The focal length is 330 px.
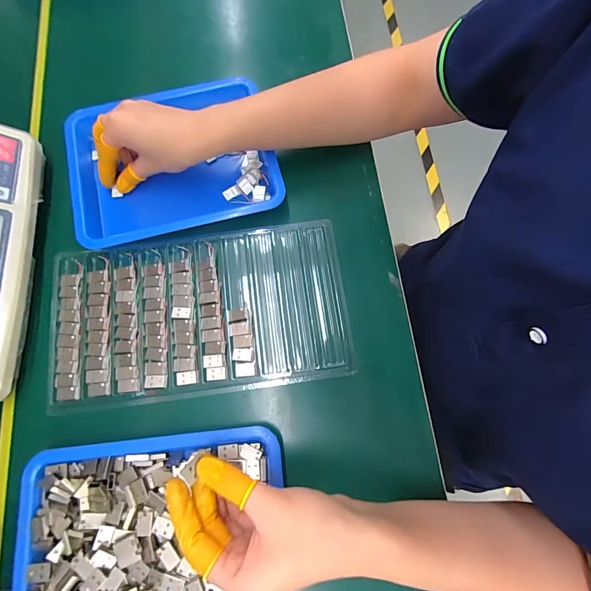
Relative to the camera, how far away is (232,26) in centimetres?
45.1

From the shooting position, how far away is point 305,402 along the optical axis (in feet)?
1.05

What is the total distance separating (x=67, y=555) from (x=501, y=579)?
32.0cm

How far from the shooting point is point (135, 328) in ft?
1.08

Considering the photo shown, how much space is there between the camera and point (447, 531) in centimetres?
22.5

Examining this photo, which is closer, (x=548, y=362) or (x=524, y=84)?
(x=548, y=362)

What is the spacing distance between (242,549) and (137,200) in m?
0.34

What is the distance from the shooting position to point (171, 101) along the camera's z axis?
0.38 meters

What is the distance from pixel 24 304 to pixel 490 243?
0.41 meters

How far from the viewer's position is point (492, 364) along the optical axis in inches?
9.18

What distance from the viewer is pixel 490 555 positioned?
0.22 m

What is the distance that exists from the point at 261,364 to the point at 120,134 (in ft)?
0.82

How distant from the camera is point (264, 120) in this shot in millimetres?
317

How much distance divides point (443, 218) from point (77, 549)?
125.5 cm

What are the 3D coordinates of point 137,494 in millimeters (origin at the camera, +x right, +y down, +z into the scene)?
(-132, 167, 277)

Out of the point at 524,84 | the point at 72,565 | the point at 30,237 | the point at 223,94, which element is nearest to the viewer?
the point at 524,84

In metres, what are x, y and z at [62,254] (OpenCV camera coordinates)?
(-0.249, -0.043, 0.356)

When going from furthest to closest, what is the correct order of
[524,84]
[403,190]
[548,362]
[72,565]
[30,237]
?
1. [403,190]
2. [30,237]
3. [72,565]
4. [524,84]
5. [548,362]

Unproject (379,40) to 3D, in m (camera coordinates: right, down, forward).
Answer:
(0.385, -1.164, 1.548)

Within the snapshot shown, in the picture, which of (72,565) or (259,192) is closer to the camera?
(72,565)

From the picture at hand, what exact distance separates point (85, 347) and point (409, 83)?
397 millimetres

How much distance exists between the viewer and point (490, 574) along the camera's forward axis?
0.722ft

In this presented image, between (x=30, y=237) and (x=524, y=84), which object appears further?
(x=30, y=237)
